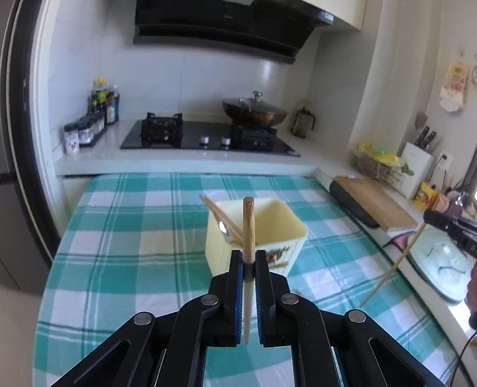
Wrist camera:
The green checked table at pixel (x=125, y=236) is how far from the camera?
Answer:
45.0 centimeters
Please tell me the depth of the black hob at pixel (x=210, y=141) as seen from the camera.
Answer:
90.0 centimeters
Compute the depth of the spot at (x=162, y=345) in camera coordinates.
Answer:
6.1 centimeters
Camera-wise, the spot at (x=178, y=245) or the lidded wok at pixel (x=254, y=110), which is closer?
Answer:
the spot at (x=178, y=245)
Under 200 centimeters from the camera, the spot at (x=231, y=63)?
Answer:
yes
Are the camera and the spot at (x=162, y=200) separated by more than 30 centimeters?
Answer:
yes
